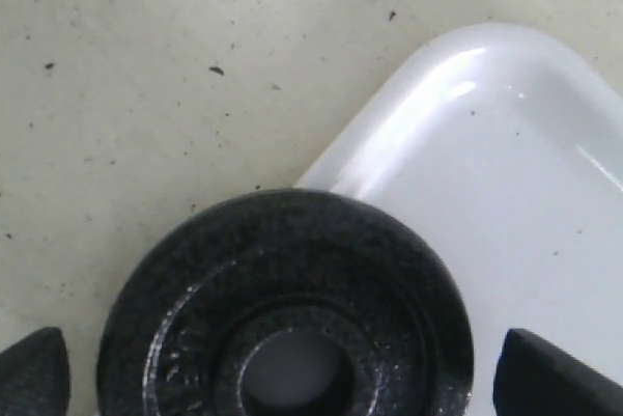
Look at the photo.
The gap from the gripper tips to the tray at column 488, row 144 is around 8.0cm.
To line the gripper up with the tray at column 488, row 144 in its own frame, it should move 5.5cm to the right and 4.4cm up.
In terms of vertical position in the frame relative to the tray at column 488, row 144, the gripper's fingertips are further down.
